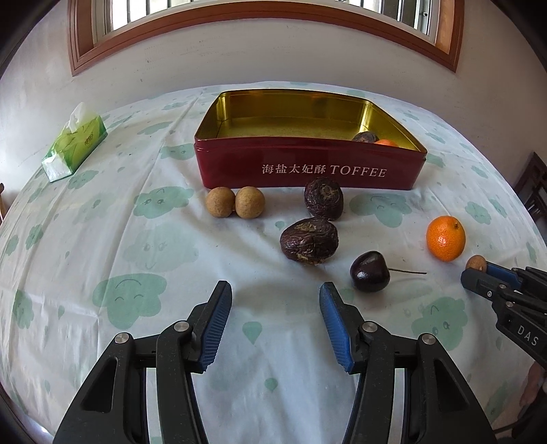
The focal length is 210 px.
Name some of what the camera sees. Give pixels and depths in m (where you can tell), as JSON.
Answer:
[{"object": "wrinkled dark passion fruit", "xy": [309, 240], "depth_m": 0.124}, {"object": "red toffee tin", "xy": [308, 167], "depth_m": 0.177}, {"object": "green tissue pack", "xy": [74, 143]}, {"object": "dark cherry", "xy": [369, 272], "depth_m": 0.121}, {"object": "orange fruit", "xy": [386, 143]}]

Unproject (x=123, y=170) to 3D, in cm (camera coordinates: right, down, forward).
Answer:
(-19.7, -7.9, 21.5)

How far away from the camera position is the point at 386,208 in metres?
0.180

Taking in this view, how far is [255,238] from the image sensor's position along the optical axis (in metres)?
0.155

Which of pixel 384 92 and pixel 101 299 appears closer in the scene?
pixel 101 299

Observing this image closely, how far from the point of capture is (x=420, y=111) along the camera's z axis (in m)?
0.475

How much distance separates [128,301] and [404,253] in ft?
0.713

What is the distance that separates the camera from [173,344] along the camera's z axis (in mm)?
63

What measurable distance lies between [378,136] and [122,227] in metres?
0.350

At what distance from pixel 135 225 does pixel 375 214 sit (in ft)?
0.714

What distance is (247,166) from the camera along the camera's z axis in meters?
0.173

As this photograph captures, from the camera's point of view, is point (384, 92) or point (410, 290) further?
point (384, 92)

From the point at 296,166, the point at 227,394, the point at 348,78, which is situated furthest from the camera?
the point at 348,78

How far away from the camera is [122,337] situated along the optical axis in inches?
2.39

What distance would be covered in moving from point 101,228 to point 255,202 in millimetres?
159

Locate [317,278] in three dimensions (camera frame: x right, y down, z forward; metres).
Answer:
(0.028, 0.032, 0.137)

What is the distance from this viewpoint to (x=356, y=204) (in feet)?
0.597

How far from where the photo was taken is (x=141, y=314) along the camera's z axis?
0.372 feet
